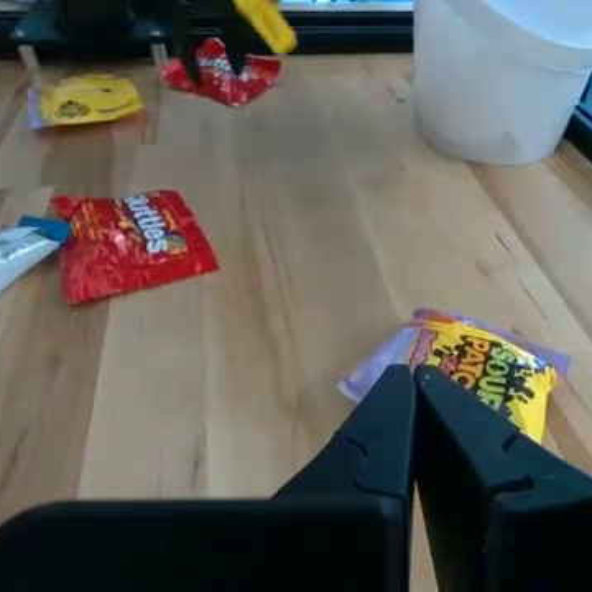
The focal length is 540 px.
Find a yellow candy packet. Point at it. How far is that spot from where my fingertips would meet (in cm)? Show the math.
Where the fingertips would meet: at (419, 387), depth ≈ 10.9 cm
Yellow candy packet: at (91, 97), depth ≈ 39.5 cm
Forward = object depth - fingertip depth = 39.5 - 10.9 = 28.6 cm
Right of the fingertips ≈ -21.6 cm
Down from the fingertips ≈ -16.6 cm
Distance = √(forward² + right² + down²) = √(28.6² + (-21.6)² + (-16.6)²) = 39.5 cm
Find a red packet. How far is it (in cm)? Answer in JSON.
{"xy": [135, 247], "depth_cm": 27.1}
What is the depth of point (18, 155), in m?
0.346
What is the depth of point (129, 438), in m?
0.202
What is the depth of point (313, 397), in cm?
22.2
